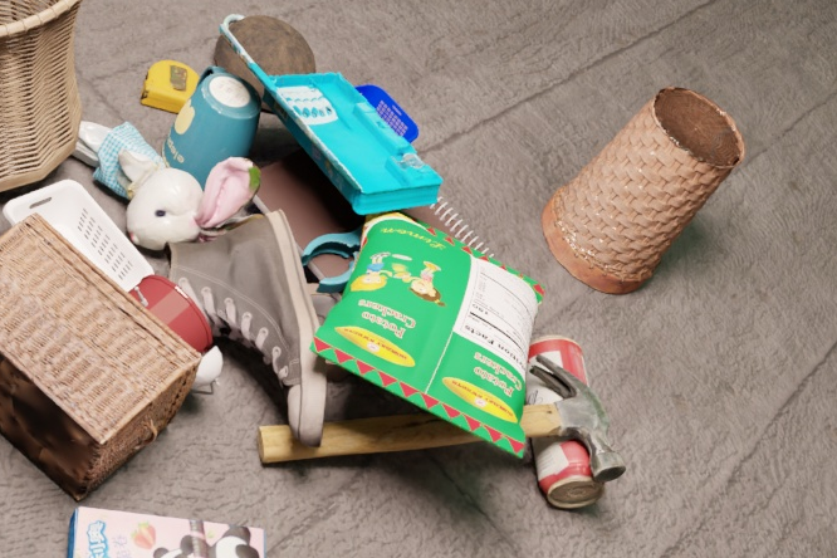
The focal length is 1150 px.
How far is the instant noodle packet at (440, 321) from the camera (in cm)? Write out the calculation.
Endpoints: (315, 331), (526, 438)
Actual span ≈ 21.2 cm
Apparent span = √((526 - 315)² + (438 - 331)²) = 237 px
Depth = focal length × actual span / apparent span = 1150 × 21.2 / 237 = 102.9 cm
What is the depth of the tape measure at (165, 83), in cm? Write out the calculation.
Endpoints: (145, 78), (193, 92)
Actual span ≈ 5.4 cm
Apparent span = √((193 - 145)² + (92 - 78)²) = 50 px
Depth = focal length × actual span / apparent span = 1150 × 5.4 / 50 = 124.2 cm
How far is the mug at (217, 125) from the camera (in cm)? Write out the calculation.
Endpoints: (241, 80), (189, 173)
Actual span ≈ 10.9 cm
Apparent span = √((241 - 189)² + (173 - 80)²) = 107 px
Depth = focal length × actual span / apparent span = 1150 × 10.9 / 107 = 117.1 cm
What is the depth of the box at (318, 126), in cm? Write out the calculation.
Endpoints: (234, 13), (412, 207)
Actual span ≈ 25.8 cm
Apparent span = √((412 - 234)² + (207 - 13)²) = 263 px
Depth = focal length × actual span / apparent span = 1150 × 25.8 / 263 = 112.8 cm
